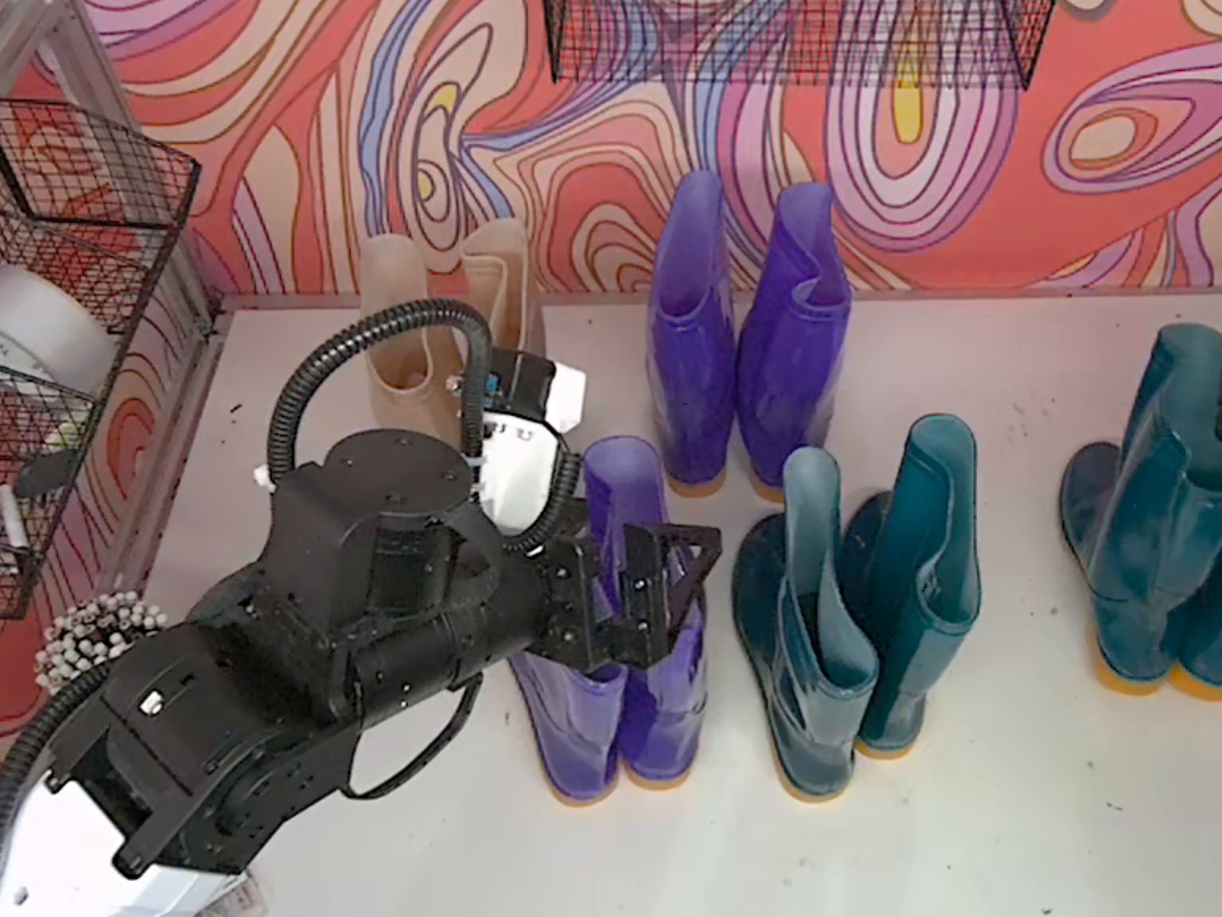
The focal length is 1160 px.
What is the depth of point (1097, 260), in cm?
124.8
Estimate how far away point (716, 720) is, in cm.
93.5
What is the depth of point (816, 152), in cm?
113.8
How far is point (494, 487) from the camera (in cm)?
53.9
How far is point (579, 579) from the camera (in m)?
0.523
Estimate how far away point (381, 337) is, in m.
0.409
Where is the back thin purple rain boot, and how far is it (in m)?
(691, 315), 0.854 m
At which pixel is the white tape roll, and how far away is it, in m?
(29, 323), 0.752 m
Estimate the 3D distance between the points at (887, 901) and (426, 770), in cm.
45.6
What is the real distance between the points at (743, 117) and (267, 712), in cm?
81.9
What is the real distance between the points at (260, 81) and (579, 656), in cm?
76.2
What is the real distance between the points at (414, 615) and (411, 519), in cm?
4.2
